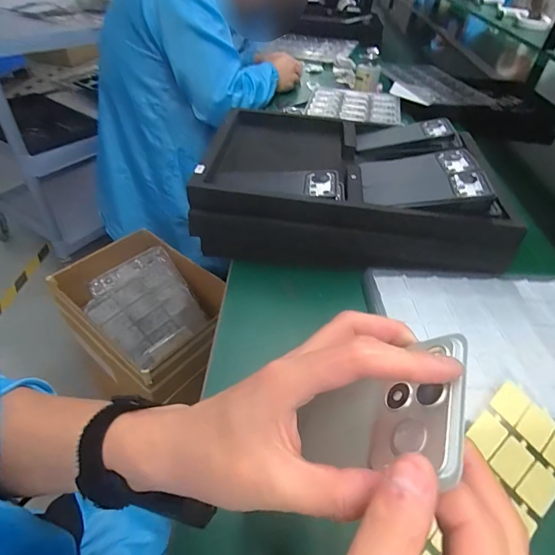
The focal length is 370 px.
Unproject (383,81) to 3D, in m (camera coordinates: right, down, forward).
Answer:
(0.311, -0.572, 1.091)

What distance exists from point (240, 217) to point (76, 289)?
2.108ft

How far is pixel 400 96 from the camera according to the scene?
0.974 meters

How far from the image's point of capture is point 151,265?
978 mm

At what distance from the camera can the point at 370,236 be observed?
0.490 meters

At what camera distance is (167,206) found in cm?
108.8

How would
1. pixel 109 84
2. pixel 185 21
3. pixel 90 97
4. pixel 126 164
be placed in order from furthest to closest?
pixel 90 97
pixel 126 164
pixel 109 84
pixel 185 21

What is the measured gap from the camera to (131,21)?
0.861 m

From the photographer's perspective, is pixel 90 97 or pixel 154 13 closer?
pixel 154 13

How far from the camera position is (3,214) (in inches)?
63.59

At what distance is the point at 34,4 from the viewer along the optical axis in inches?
52.15

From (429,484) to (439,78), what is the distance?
1.266m

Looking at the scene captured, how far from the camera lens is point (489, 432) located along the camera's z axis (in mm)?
336

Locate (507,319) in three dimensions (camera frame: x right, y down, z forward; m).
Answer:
(0.278, 0.051, 0.452)

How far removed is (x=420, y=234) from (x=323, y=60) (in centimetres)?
110.8

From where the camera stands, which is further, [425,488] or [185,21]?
[185,21]

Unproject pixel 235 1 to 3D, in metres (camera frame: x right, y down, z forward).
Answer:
(-0.140, -0.925, 1.250)

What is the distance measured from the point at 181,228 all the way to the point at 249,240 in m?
0.665

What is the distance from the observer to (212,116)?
870mm

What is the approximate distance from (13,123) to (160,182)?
67.1 centimetres

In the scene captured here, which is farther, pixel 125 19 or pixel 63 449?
pixel 125 19

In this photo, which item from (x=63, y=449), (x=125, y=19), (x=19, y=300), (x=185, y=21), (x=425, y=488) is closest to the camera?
(x=425, y=488)

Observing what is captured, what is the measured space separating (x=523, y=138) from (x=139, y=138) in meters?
1.066
